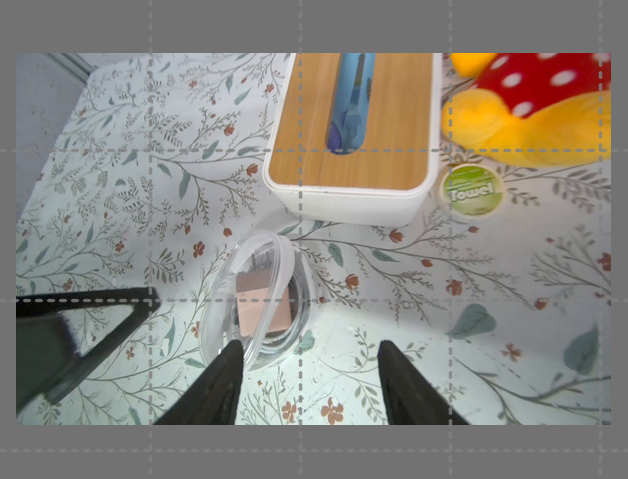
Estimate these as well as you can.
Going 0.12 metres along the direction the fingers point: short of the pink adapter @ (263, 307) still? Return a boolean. false
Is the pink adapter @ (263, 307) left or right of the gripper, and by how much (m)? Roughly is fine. left by 0.04
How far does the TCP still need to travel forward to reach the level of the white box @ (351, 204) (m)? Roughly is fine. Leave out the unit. 0.08
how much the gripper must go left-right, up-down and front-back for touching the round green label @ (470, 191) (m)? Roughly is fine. right by 0.13 / up by 0.04 / forward by 0.10
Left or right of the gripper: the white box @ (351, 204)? right
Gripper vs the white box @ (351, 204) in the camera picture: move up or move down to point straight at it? up
